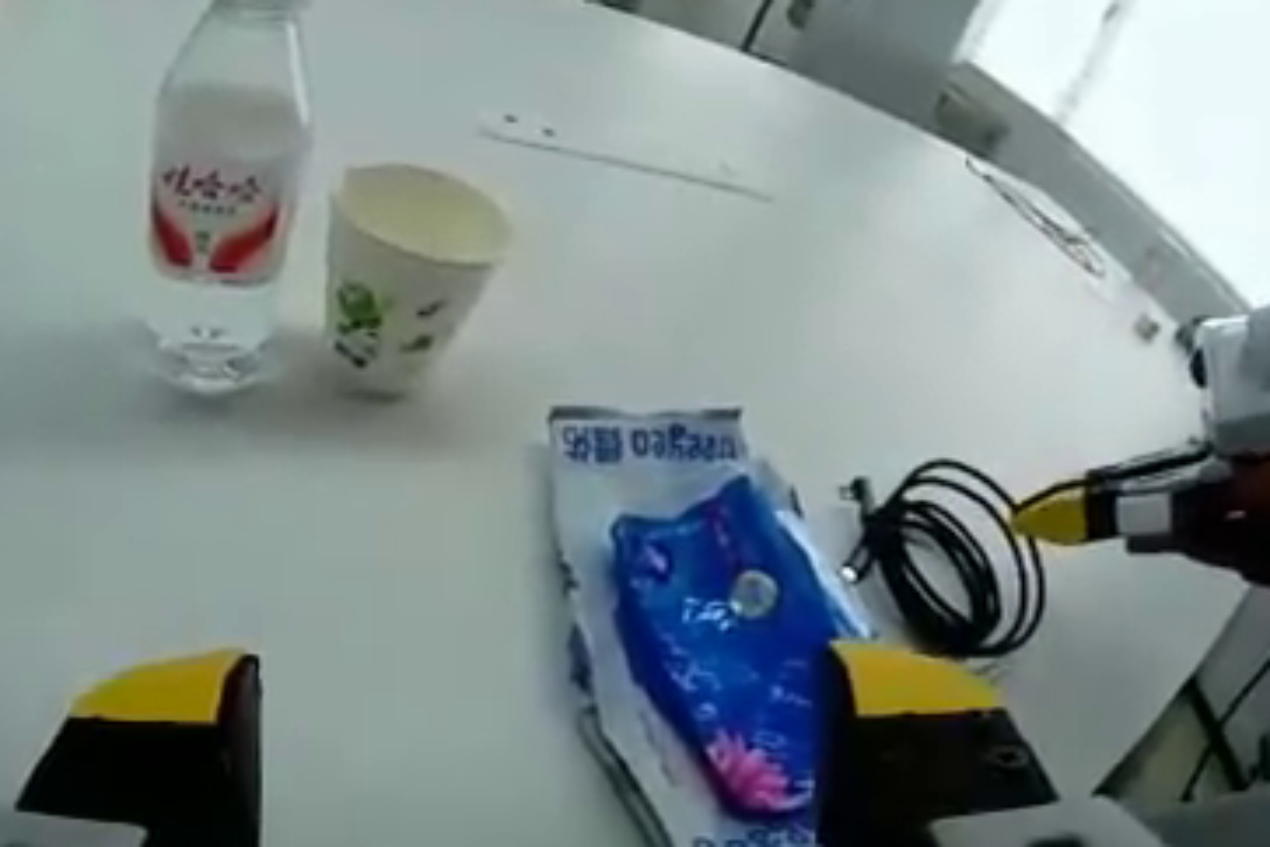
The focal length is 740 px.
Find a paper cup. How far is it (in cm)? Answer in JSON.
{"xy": [397, 309], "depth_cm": 27.9}
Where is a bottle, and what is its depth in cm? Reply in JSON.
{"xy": [232, 96], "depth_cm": 20.3}
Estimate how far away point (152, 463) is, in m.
0.243
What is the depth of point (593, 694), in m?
0.228
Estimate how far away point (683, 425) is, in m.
0.331
